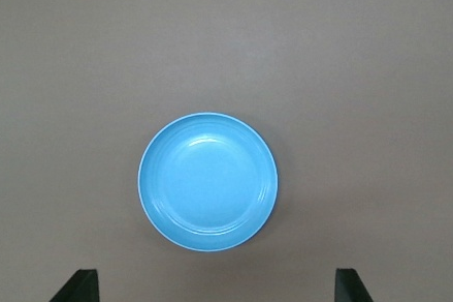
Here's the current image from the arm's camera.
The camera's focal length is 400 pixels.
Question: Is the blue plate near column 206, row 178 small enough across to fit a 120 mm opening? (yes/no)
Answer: no

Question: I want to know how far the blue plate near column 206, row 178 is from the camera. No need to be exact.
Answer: 0.58 m

